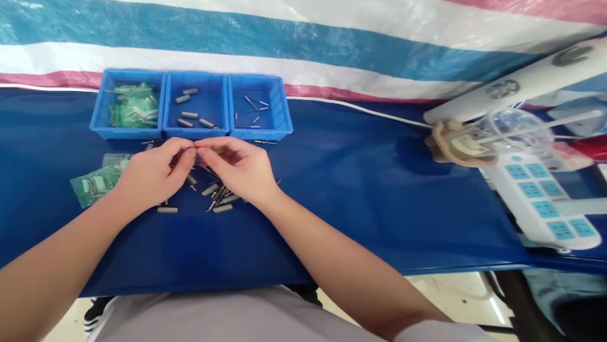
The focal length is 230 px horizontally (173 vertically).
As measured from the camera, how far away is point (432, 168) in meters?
0.60

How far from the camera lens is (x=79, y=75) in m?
0.27

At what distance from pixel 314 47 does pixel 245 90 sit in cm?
13.3

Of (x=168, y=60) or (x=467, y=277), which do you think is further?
(x=467, y=277)

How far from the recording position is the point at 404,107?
1.884 ft

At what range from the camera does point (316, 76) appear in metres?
0.43

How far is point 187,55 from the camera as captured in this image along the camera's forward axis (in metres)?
0.30

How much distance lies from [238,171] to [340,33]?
29.2 centimetres

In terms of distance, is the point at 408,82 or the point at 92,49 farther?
the point at 408,82

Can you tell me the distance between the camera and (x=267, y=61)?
1.208 feet

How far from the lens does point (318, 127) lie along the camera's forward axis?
26.87 inches

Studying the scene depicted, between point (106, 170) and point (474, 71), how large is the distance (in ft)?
2.08

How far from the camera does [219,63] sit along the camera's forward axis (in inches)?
13.61

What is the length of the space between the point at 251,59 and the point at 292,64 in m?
0.07

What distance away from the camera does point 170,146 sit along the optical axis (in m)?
0.24

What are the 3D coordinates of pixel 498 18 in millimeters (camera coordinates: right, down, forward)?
(224, -251, 369)

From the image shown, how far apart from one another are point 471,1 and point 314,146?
443 millimetres

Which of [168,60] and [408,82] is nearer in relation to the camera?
[168,60]

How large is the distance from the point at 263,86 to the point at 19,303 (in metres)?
0.49

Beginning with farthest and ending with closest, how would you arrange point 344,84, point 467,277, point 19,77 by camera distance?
point 467,277 → point 344,84 → point 19,77

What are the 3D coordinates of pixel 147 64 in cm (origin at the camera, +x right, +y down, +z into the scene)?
(-23.0, -22.0, 29.0)

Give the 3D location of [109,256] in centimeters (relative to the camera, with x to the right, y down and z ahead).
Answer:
(-25.2, 15.6, 25.8)

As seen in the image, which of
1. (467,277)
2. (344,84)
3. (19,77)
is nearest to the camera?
(19,77)
